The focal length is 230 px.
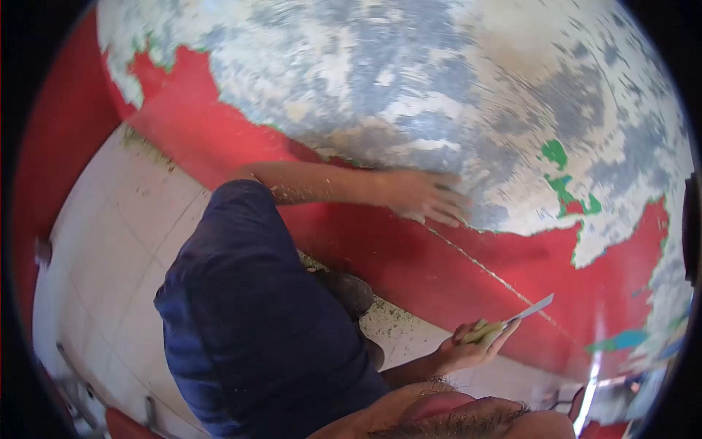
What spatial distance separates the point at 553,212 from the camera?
0.263m

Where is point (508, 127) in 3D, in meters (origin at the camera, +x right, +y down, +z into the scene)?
(0.192, -0.129, 0.216)

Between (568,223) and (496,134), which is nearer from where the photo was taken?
(496,134)

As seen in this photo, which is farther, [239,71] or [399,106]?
[239,71]

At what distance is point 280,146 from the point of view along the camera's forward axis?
1.502 feet

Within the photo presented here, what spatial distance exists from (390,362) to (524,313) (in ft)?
2.455

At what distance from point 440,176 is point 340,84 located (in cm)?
20.9

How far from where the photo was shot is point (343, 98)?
29.5 cm

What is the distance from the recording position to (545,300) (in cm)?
25.9

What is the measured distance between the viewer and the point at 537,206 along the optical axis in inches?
10.84

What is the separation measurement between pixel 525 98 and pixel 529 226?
0.231 meters

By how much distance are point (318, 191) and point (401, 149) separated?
0.146 metres

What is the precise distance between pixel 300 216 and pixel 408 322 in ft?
2.266

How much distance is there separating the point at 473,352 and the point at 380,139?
1.221 feet

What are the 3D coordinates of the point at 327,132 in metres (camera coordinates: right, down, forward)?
(-0.052, -0.169, 0.368)

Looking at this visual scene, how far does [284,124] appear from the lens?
39.1 centimetres

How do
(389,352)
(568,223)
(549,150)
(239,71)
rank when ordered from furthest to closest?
(389,352)
(239,71)
(568,223)
(549,150)

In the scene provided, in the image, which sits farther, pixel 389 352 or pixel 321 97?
pixel 389 352

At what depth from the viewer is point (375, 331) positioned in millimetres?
931

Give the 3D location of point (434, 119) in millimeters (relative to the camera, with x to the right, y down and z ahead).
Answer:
(105, -147, 265)

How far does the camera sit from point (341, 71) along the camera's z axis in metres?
0.258

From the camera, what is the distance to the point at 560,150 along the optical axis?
188 mm

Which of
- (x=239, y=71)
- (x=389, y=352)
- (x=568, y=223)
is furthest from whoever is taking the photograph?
(x=389, y=352)
